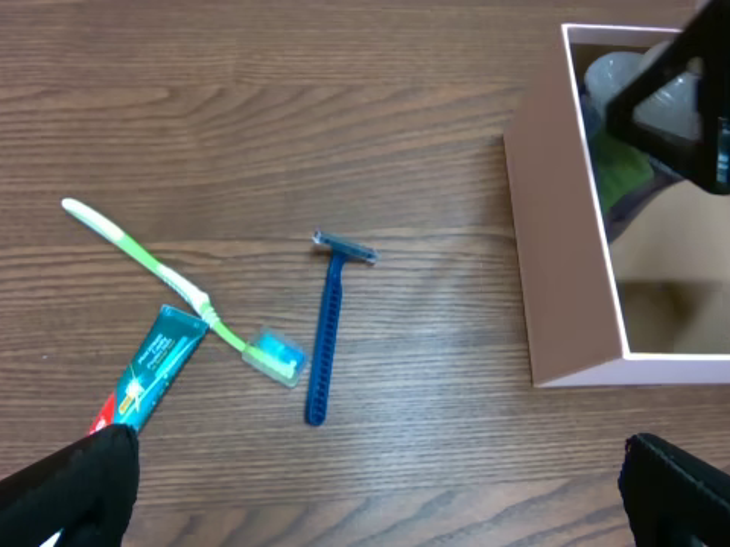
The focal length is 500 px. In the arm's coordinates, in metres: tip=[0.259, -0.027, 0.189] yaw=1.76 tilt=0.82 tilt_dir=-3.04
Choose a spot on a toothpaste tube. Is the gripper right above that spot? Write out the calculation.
Toothpaste tube: at (177, 333)
Where the gripper would land: (347, 455)
Gap right in the image ≈ -0.101 m
Gap up in the image ≈ 0.066 m
Image right, in the arm's axes = (cos(yaw), sin(yaw)) = (cos(1.76), sin(1.76)) = (-0.188, 0.982)
Image up, in the arm's axes = (-sin(yaw), cos(yaw)) = (-0.982, -0.188)
Move = gap right · image right + gap up · image up = -0.101 · (-0.188, 0.982) + 0.066 · (-0.982, -0.188) = (-0.046, -0.112) m
Goal = tip + move = (0.259, -0.027) + (-0.046, -0.112) = (0.213, -0.139) m
Distance to move = √((-0.046)² + (-0.112)²) = 0.121 m
Lined up (within 0.02 m)? 0.121 ≥ 0.02, so no
